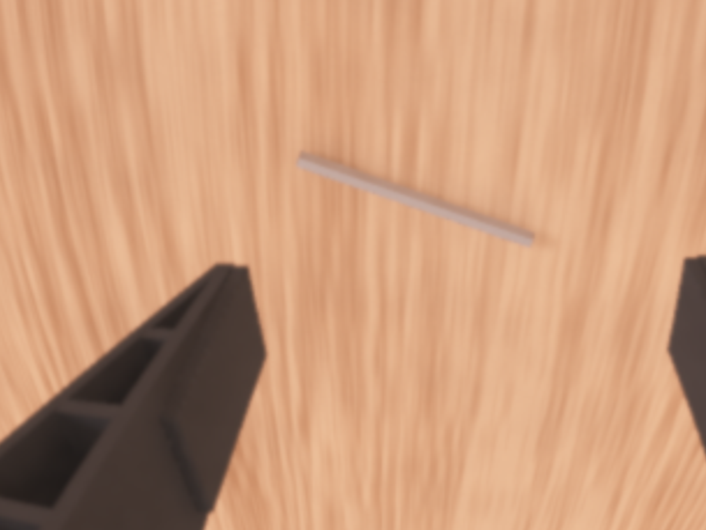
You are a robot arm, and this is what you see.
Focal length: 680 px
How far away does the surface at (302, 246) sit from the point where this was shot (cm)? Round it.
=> 18 cm
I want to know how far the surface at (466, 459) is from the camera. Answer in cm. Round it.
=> 21 cm
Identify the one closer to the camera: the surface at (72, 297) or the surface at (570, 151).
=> the surface at (570, 151)
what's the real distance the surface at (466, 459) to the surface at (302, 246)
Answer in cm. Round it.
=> 9 cm
